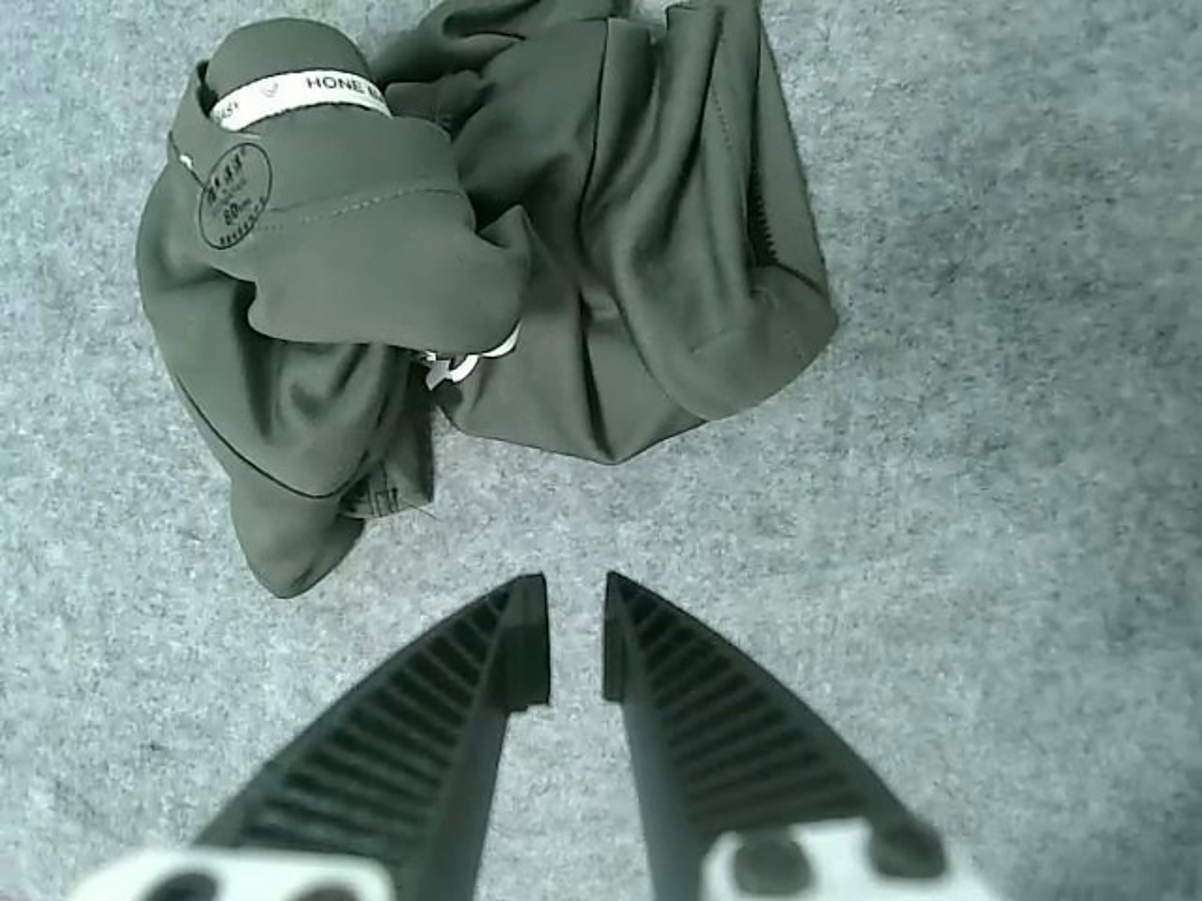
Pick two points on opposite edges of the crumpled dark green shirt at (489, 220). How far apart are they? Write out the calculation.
True span ~ 15.7 cm
Endpoints: (161, 355), (783, 100)
Span in the image = sqrt((783 - 161)**2 + (355 - 100)**2) = 672 px
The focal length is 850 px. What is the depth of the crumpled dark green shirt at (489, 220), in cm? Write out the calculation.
Distance = focal length * true span / span in the image = 850 * 15.7 / 672 = 19.9 cm
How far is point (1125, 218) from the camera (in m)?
0.201
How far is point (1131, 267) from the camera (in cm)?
20.2
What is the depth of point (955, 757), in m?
0.222
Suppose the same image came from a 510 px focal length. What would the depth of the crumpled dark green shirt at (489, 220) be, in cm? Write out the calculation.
Distance = focal length * true span / span in the image = 510 * 15.7 / 672 = 11.9 cm
